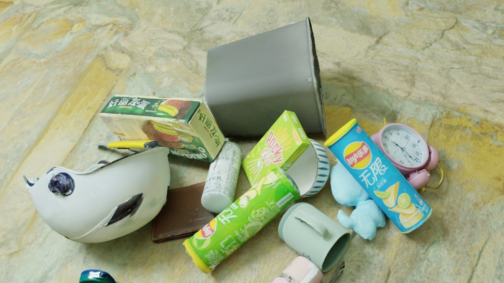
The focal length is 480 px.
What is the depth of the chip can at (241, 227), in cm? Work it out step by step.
Edges: (192, 260), (292, 179)
Actual size across the view ≈ 22.8 cm
Size in pixels = √((292 − 192)² + (260 − 179)²) = 129 px
Distance from the camera = focal length × actual size ÷ size in pixels = 480 × 22.8 ÷ 129 = 84.8 cm
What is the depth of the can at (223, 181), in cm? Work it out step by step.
Edges: (231, 141), (213, 213)
Actual size across the view ≈ 14.2 cm
Size in pixels = √((231 − 213)² + (213 − 141)²) = 74 px
Distance from the camera = focal length × actual size ÷ size in pixels = 480 × 14.2 ÷ 74 = 92.1 cm
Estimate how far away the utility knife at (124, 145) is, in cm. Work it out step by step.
Edges: (98, 145), (158, 143)
Actual size across the view ≈ 12.3 cm
Size in pixels = √((158 − 98)² + (145 − 143)²) = 60 px
Distance from the camera = focal length × actual size ÷ size in pixels = 480 × 12.3 ÷ 60 = 98.4 cm
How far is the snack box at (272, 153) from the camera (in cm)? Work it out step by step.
Edges: (300, 124), (250, 184)
Actual size across the view ≈ 15.0 cm
Size in pixels = √((300 − 250)² + (184 − 124)²) = 78 px
Distance from the camera = focal length × actual size ÷ size in pixels = 480 × 15.0 ÷ 78 = 92.3 cm
